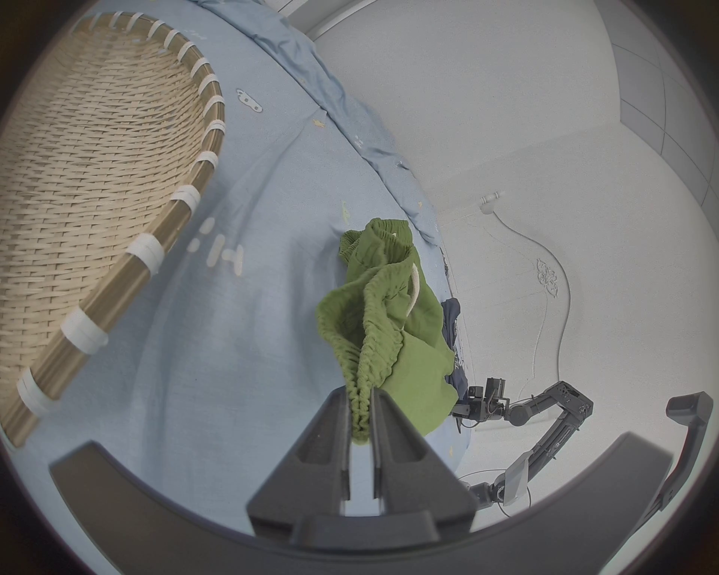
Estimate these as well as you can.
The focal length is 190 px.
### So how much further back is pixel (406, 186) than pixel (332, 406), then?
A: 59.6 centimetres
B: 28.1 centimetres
A

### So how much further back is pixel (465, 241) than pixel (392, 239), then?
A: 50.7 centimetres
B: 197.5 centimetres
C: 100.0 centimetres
C

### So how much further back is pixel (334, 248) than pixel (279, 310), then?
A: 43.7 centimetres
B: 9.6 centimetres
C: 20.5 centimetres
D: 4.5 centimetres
B

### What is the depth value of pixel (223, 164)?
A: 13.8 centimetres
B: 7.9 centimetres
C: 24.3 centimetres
A

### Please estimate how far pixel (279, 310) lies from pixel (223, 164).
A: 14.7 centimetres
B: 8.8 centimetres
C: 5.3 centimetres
A

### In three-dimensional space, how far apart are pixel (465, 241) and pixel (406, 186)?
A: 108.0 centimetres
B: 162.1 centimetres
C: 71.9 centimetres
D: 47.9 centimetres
C

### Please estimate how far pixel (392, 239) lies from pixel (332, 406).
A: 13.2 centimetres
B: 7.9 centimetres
A

